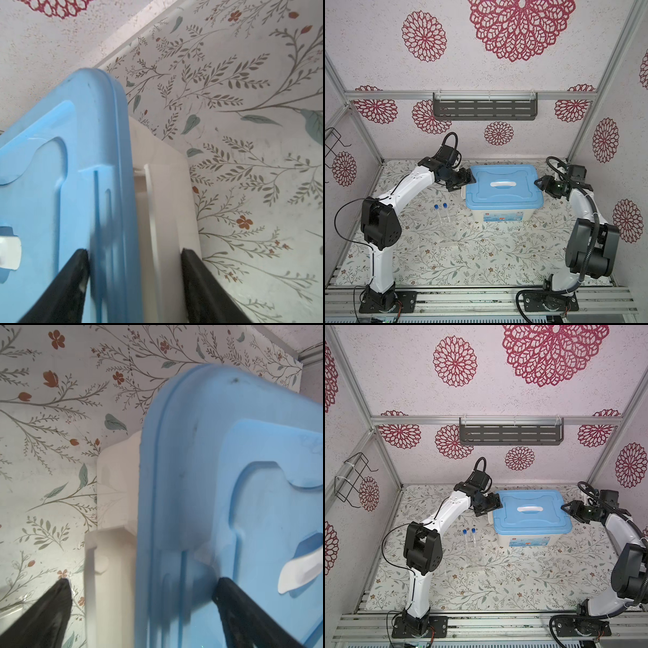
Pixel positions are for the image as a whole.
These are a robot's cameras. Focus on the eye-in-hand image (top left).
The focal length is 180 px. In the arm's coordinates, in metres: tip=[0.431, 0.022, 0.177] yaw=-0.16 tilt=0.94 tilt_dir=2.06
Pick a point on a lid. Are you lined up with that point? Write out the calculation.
Lid: at (46, 182)
Where the gripper would land, going straight down: (132, 260)
Offset right in the picture ≈ -0.068 m
Offset up in the picture ≈ 0.041 m
Picture right, in the arm's axes = (cos(yaw), sin(yaw)) = (cos(-0.16), sin(-0.16)) = (0.987, -0.159)
Picture up, in the arm's axes = (-sin(yaw), cos(yaw)) = (0.159, 0.987)
Move = offset right × picture right + offset up × picture up = -0.068 × (0.987, -0.159) + 0.041 × (0.159, 0.987) = (-0.061, 0.051) m
New position = tip + move = (0.431, 0.022) + (-0.061, 0.051) = (0.370, 0.073) m
Distance to move = √((-0.061)² + 0.051²) = 0.080 m
Lined up (within 0.02 m)? 0.080 ≥ 0.02, so no
